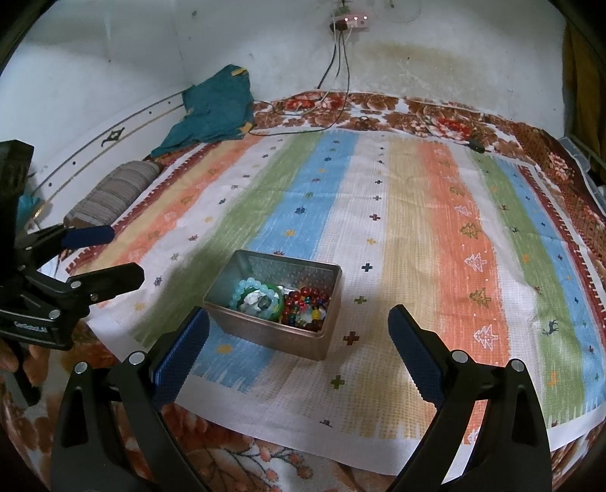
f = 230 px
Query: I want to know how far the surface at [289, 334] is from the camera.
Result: 0.215 metres
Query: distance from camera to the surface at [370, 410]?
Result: 0.181 metres
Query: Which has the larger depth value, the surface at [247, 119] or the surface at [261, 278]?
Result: the surface at [247, 119]
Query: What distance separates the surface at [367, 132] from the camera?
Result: 0.714 metres
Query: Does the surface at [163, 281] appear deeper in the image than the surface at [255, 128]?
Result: no
